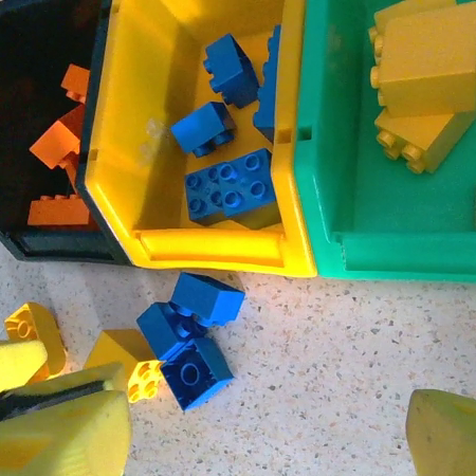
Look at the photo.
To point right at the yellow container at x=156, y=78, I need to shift seven centimetres left and six centimetres up.
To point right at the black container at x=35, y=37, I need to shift seventeen centimetres left and eight centimetres up.
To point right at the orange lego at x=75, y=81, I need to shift fourteen centimetres left and five centimetres up.
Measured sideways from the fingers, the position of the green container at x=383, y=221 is seven centimetres right.
